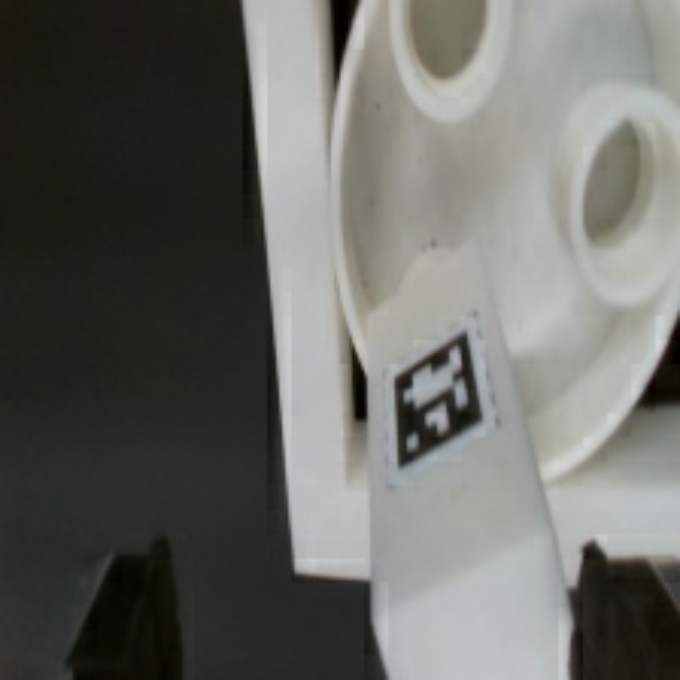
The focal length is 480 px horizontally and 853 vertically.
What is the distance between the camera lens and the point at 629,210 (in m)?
0.148

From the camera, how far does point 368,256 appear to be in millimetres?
160

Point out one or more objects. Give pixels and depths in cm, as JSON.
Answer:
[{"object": "leg", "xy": [450, 456], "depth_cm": 10.3}, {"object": "seat", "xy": [517, 183], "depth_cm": 15.1}]

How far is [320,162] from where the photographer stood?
13.7 centimetres

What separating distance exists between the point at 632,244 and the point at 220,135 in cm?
13.4

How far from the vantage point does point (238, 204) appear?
174mm

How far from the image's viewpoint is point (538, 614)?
0.289 feet

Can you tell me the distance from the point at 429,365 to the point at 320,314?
40mm

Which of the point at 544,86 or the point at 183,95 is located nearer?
the point at 544,86

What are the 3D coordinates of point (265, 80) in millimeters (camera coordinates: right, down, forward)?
(-22, -40, 134)

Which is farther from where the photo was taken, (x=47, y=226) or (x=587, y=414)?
(x=47, y=226)

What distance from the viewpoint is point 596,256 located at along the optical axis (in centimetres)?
13.9

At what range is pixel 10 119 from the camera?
0.178 meters

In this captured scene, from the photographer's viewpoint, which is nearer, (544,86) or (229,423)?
(544,86)

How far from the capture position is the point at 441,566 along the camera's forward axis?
91 mm

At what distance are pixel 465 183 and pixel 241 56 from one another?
79mm

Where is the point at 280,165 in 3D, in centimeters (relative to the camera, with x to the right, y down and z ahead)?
(-1.9, -2.7, 13.8)

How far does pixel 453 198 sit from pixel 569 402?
5.2cm
